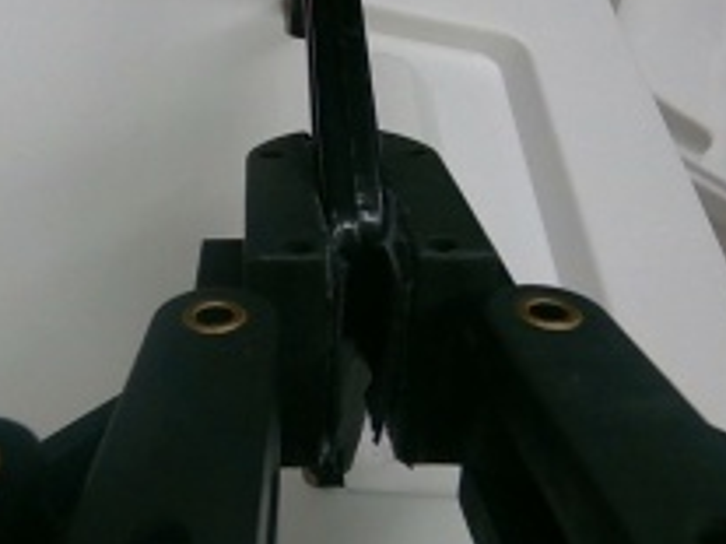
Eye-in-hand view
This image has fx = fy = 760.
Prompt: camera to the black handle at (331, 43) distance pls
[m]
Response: 0.113 meters.

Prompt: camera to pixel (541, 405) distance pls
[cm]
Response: 6.6 centimeters.

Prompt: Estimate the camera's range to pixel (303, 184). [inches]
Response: 3.9 inches.

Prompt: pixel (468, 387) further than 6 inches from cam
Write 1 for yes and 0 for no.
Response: 0

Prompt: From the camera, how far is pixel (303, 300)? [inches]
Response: 3.3 inches.

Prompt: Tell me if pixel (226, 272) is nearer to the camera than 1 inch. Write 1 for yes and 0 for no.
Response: 0

